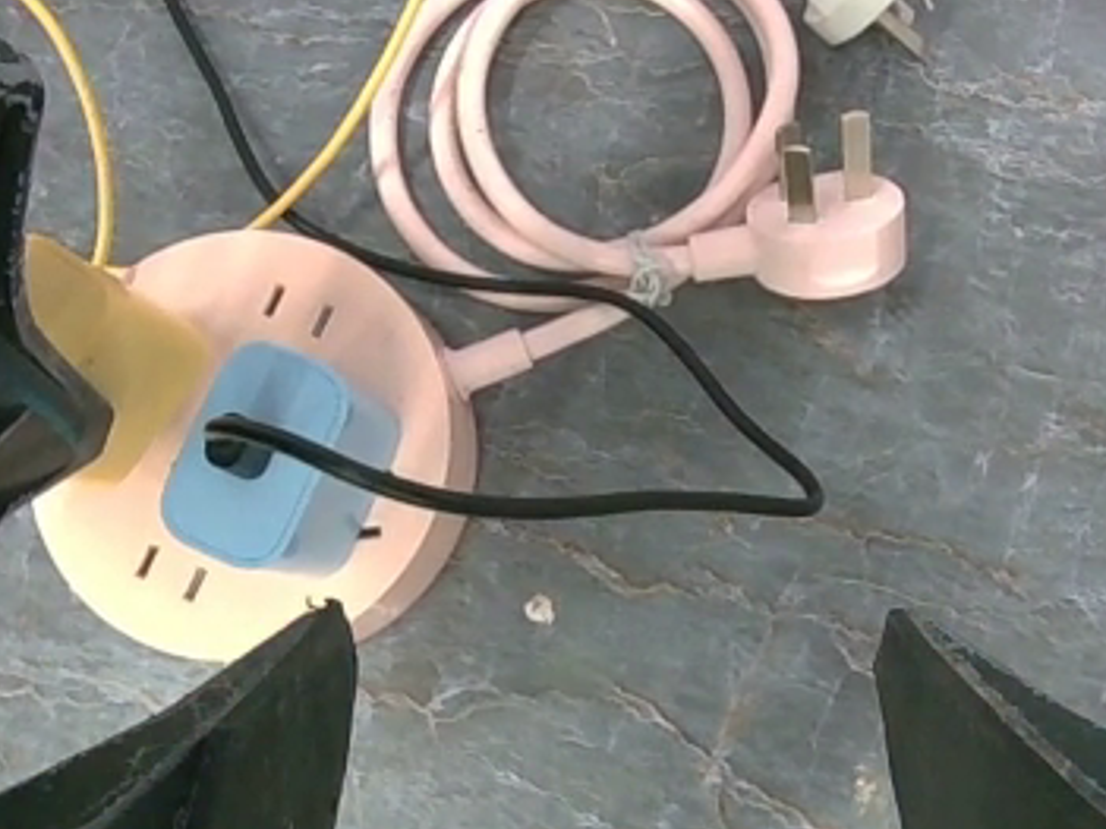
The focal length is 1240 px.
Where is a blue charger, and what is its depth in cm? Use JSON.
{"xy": [247, 505], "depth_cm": 23.4}
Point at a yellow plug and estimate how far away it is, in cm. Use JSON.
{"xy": [137, 354], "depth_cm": 26.5}
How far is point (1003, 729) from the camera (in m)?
0.103
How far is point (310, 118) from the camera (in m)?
0.322
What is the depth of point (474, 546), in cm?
30.3
